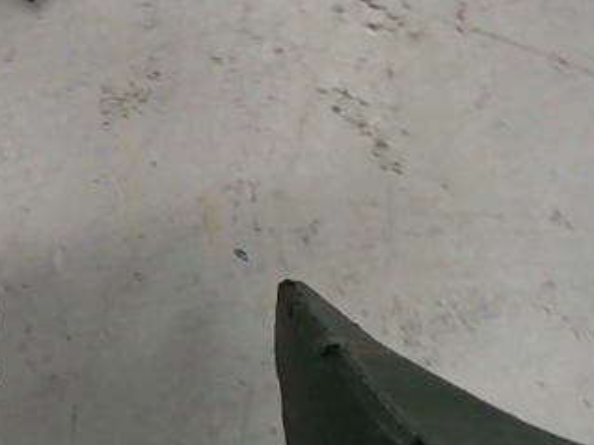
Q1. Estimate how far from the lens pixel <432, 95> is. (Unit: m) A rough figure will do.
A1. Estimated at 0.24 metres.

Q2. I'd like to know which is nearer the camera: pixel <54, 51> or pixel <442, 142>.
A2. That would be pixel <54, 51>.

Q3. How far back from the lens is pixel <107, 336> (m)? A rough figure will do.
A3. Looks like 0.20 metres.

Q4. At what distance from the camera does pixel <501, 285> appear (m)? A rough figure will do.
A4. Roughly 0.25 metres from the viewpoint.

